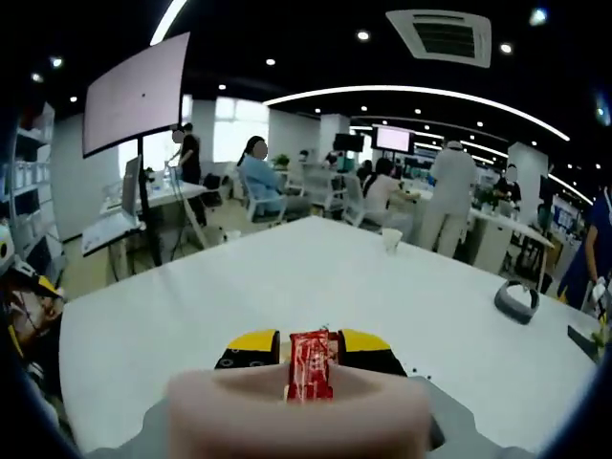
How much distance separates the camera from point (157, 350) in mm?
251

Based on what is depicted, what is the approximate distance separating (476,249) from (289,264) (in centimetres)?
248.4

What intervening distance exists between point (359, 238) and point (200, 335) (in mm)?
679

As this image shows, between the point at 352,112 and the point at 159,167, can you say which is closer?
the point at 159,167

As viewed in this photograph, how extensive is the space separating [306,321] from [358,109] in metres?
6.08

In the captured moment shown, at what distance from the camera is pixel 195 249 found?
2205 mm

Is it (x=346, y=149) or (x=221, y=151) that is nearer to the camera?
(x=346, y=149)

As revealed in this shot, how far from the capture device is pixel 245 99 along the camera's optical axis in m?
4.21

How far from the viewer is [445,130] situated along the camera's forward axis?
13.977 ft

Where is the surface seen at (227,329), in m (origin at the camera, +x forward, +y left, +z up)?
(0.343, 0.161, -0.181)

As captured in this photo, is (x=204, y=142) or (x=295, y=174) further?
(x=204, y=142)

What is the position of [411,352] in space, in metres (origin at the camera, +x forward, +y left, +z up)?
(0.305, -0.195, -0.220)

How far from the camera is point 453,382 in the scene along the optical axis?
0.724 feet

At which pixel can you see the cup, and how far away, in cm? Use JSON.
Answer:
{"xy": [390, 239], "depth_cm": 68.5}

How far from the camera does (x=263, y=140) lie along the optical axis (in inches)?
70.64

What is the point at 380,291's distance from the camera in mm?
492

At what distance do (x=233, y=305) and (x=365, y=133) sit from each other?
6152 mm

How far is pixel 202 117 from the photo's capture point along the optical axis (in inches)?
141.19
